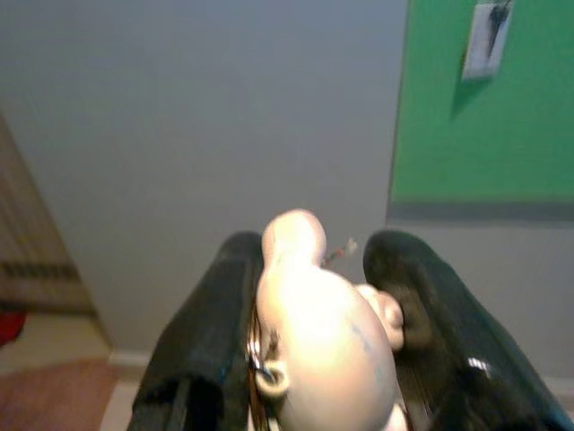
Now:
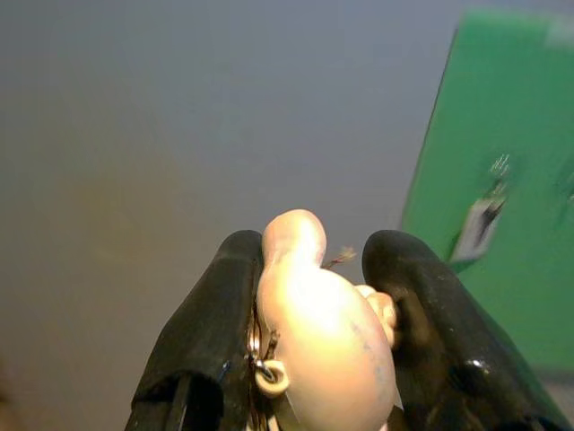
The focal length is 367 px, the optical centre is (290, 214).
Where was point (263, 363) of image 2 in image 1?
moved
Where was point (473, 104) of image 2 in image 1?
out of view
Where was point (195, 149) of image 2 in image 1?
out of view
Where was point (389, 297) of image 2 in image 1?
on the gripper
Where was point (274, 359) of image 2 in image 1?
moved
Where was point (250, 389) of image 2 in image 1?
on the gripper
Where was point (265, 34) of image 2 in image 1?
out of view
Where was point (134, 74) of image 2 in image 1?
out of view
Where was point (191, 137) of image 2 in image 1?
out of view
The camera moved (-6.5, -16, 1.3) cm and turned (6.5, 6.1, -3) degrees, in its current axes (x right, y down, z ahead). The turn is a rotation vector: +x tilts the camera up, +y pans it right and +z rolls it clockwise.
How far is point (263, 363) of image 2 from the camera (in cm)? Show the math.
In image 1: it moved, so can't triangulate
Estimated depth ≈ 6.1 cm
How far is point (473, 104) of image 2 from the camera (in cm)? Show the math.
In image 1: out of view, so can't triangulate
Estimated depth ≈ 40.5 cm
